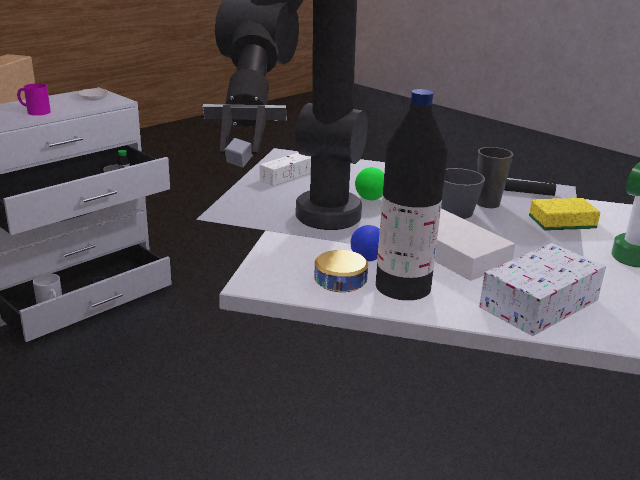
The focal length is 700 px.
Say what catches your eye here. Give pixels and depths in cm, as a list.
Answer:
- sponge (564, 214): 131.2 cm
- box (541, 288): 99.7 cm

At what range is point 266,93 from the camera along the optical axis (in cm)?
100.7

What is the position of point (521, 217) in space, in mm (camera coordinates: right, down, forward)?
(393, -44, 1372)

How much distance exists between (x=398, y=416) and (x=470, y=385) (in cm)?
29.2

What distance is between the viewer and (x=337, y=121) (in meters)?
1.221

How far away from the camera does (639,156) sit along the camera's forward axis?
433.6cm

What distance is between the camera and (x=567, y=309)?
1036mm

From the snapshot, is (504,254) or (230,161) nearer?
(230,161)

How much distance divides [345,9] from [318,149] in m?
0.243

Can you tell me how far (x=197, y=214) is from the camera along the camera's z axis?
10.961 ft

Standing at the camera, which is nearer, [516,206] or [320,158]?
[320,158]

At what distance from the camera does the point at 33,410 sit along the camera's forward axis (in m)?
2.055

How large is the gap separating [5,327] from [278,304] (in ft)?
5.673

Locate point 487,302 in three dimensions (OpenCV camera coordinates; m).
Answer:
(0.249, 0.093, 1.047)

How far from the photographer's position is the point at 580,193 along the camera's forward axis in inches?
147.89

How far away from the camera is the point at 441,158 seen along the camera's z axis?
98.7cm

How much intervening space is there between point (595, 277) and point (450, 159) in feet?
10.454
